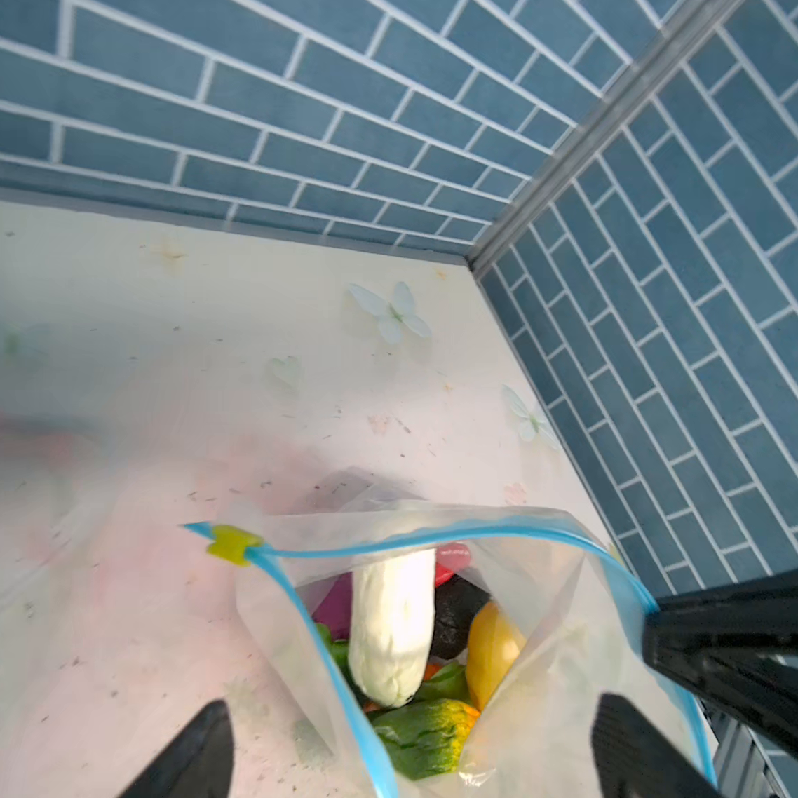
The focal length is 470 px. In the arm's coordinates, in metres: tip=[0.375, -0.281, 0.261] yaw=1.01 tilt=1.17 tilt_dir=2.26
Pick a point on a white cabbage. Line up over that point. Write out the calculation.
White cabbage: at (391, 627)
Where the gripper would land: (133, 771)
Offset right in the image ~ 0.100 m
Offset up in the image ~ 0.065 m
Image right, in the arm's axes = (cos(yaw), sin(yaw)) = (cos(1.01), sin(1.01)) = (0.532, 0.847)
Image up, in the arm's axes = (-sin(yaw), cos(yaw)) = (-0.847, 0.532)
Move = offset right * image right + offset up * image up = 0.100 * (0.532, 0.847) + 0.065 * (-0.847, 0.532) = (-0.002, 0.119) m
Goal = tip + move = (0.375, -0.281) + (-0.002, 0.119) = (0.373, -0.162) m
Distance to move = sqrt((-0.002)**2 + 0.119**2) = 0.119 m
Lined up before the move (within 0.02 m)? 0.119 >= 0.02, so no
